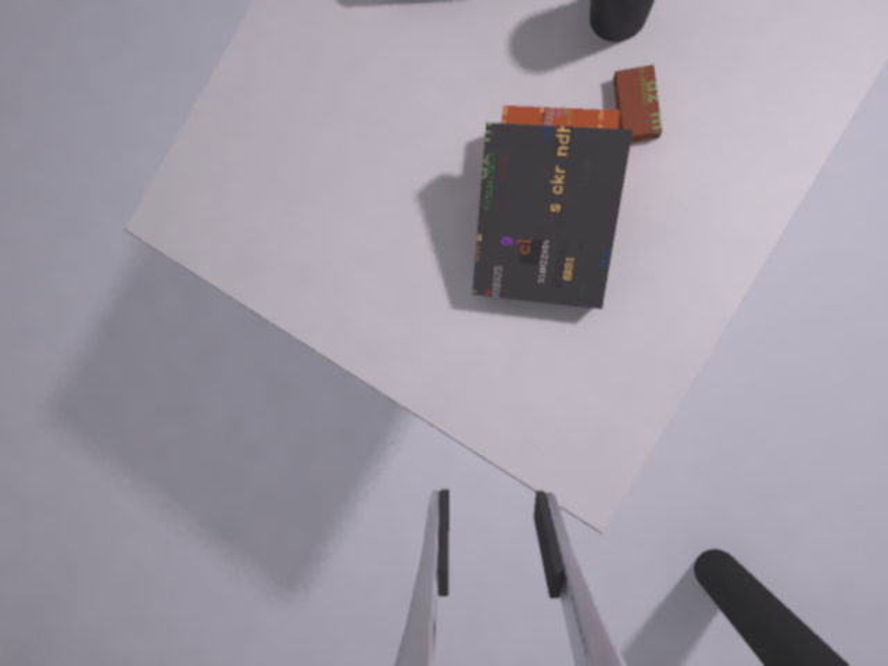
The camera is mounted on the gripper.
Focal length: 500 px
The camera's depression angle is 79°.
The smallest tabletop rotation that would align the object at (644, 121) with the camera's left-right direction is 85°.
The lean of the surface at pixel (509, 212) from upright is 68°.
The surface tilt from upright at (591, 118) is 90°.
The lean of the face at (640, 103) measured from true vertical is 90°.
